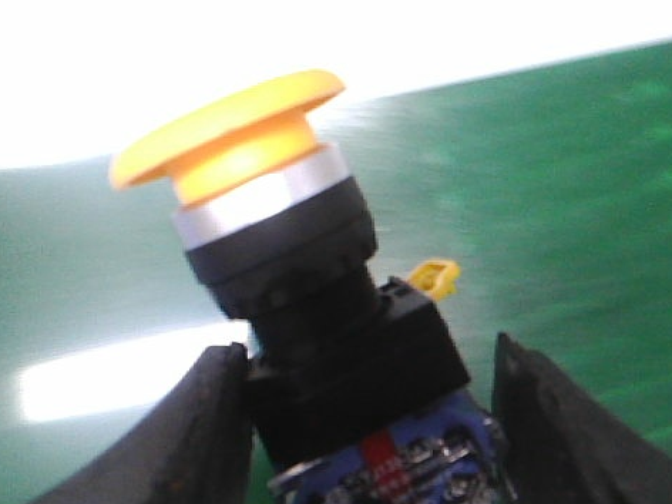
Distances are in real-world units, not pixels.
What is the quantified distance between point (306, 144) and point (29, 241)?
0.150 metres

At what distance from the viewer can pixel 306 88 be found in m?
0.108

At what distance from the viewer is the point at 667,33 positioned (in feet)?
0.806

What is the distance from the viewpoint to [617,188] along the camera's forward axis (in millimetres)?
229

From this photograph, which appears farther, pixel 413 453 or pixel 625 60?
pixel 625 60

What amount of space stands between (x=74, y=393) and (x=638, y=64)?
21.4 centimetres

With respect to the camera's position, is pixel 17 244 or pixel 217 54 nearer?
pixel 17 244

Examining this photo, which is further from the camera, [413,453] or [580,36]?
[580,36]

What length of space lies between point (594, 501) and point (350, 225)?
5.3 cm

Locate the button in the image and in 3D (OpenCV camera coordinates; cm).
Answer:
(322, 355), at (-0.2, 1.6, 11.0)

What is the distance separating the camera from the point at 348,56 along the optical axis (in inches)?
9.88

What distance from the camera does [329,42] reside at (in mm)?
253

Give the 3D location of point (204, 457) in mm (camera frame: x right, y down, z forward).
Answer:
(-17, 26, 91)

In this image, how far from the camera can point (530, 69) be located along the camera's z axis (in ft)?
0.769

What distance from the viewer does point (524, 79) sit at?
0.233 metres

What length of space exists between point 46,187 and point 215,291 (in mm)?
142

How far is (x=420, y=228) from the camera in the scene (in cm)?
22.8

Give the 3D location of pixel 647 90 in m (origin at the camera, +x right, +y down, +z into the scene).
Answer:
(0.106, -0.055, 0.233)
